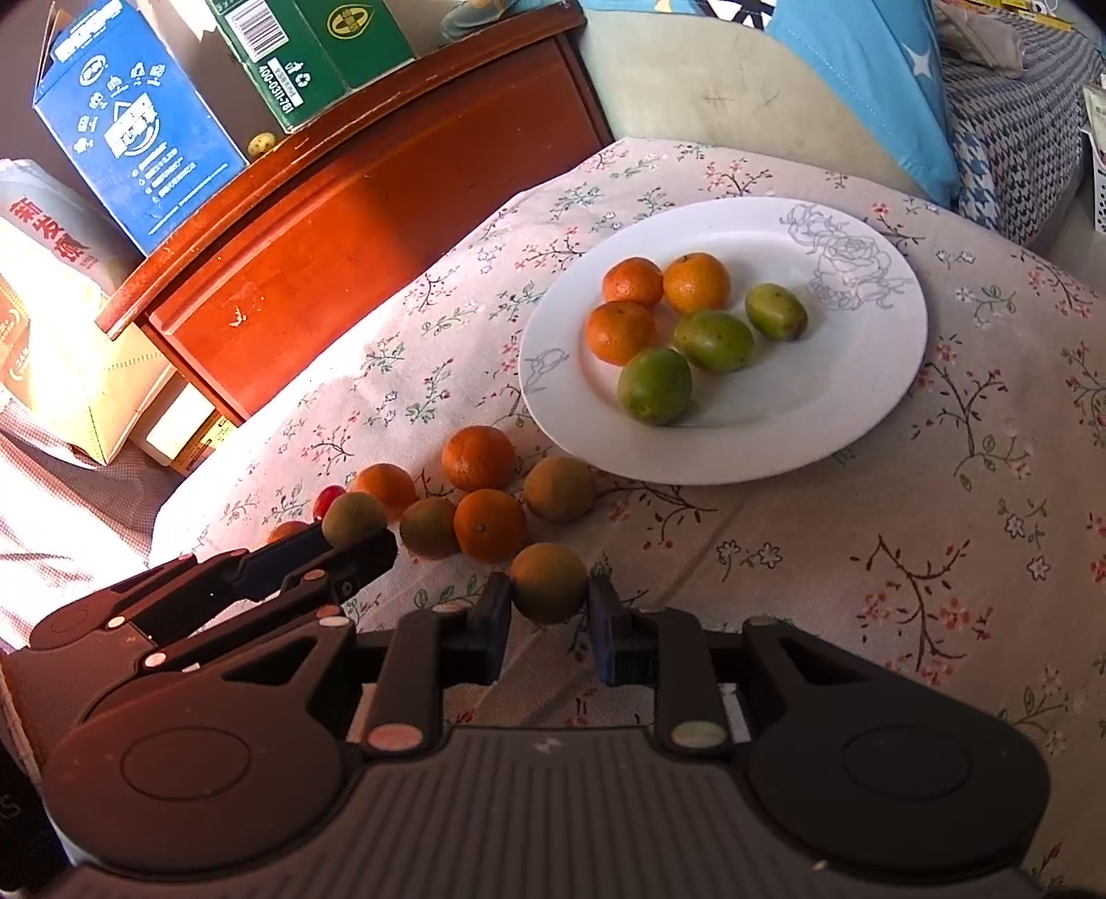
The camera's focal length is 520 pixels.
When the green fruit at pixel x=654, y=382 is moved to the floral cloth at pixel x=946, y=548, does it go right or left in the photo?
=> right
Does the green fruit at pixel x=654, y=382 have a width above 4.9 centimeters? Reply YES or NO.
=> NO
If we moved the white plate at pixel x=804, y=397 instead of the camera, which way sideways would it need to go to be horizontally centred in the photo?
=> left
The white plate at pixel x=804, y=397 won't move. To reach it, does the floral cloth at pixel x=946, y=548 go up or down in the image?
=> up
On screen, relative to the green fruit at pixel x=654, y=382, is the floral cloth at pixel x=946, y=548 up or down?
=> down
